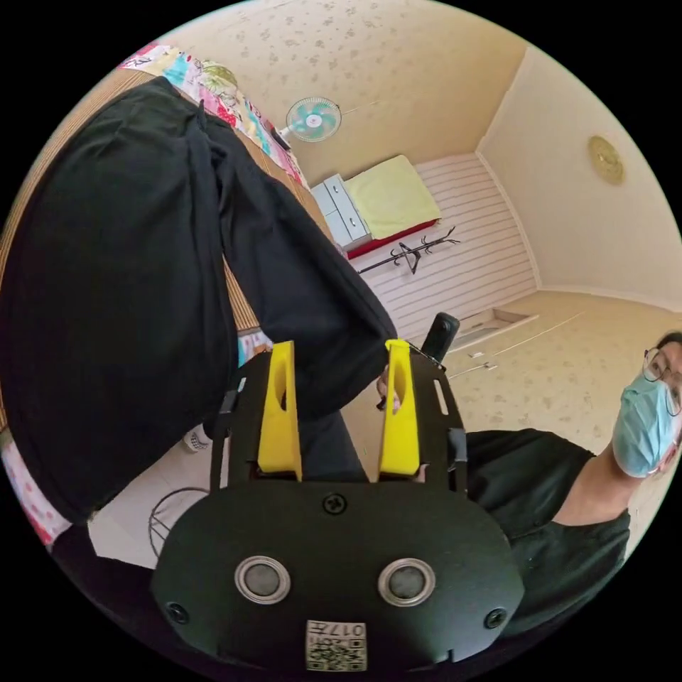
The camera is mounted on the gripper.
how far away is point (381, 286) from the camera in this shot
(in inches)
Approximately 100.8 inches
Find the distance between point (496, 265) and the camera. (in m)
Approximately 2.124 meters
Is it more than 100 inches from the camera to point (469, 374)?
Nope
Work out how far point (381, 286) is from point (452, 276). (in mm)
Approximately 973 millimeters
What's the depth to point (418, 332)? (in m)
Approximately 2.685 meters
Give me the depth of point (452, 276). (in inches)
Approximately 91.3 inches
